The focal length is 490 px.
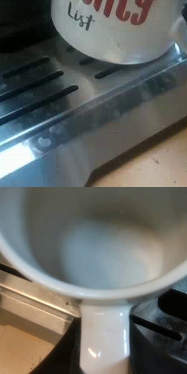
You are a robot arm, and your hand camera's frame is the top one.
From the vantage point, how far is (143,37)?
258 millimetres

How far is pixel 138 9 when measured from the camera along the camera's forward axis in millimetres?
239

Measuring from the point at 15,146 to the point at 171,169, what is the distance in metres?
0.100

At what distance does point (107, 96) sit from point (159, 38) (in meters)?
0.043

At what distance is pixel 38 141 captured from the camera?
249 millimetres

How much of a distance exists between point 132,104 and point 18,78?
0.065m

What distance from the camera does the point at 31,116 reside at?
258mm

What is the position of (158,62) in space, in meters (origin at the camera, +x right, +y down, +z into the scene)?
(0.038, -0.018, 0.286)

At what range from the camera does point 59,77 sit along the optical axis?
0.914 ft

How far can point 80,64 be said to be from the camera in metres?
0.287

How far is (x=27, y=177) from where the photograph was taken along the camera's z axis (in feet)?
0.798

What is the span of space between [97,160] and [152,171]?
0.043 meters

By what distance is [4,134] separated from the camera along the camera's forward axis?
25.0cm

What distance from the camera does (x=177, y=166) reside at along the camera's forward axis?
0.297m

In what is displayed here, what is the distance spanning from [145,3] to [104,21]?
0.078ft

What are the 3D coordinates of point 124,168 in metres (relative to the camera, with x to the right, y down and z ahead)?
(0.019, 0.045, 0.297)

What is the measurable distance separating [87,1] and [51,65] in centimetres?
5.7

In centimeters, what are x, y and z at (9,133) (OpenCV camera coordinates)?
(-4.1, 2.0, 25.1)
